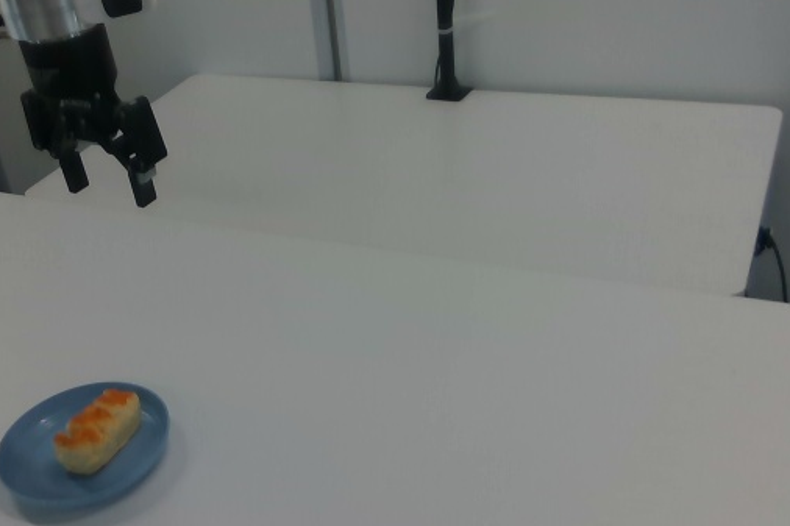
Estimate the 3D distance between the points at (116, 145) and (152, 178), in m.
0.046
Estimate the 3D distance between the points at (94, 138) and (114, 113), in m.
0.033
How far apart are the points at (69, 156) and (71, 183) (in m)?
0.026
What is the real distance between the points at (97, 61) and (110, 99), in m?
0.035
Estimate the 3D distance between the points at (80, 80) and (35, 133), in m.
0.119
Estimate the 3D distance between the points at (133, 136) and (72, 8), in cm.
11.7
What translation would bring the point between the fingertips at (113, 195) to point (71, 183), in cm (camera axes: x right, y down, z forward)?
-4.3, -1.3, 1.0
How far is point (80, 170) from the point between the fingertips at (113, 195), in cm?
4.8
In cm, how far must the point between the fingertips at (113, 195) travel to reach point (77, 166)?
5.0
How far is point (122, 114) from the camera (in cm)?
82.2
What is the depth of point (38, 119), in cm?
89.8
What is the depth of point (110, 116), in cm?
83.9
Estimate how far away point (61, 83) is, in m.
0.815
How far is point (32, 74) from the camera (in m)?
0.825
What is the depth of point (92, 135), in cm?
85.4
